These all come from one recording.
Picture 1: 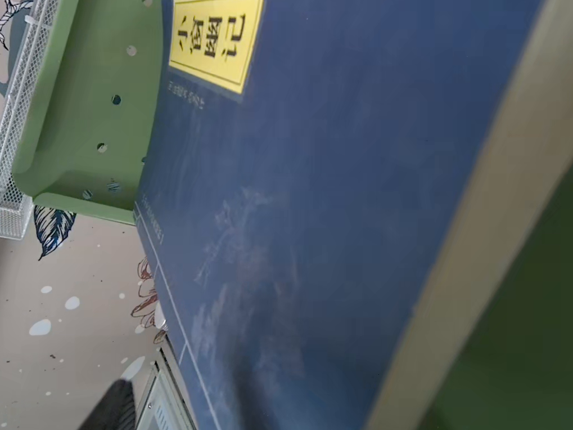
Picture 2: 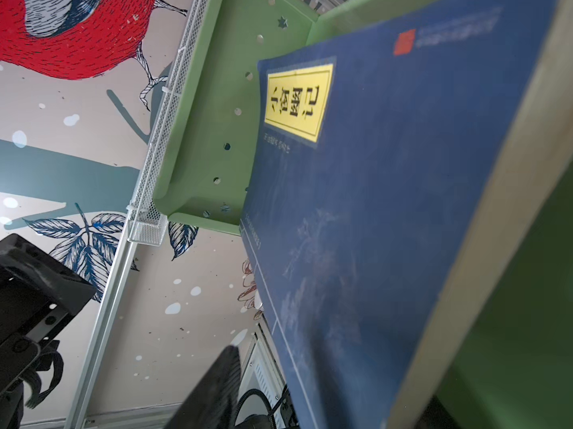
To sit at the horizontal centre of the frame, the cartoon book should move left.
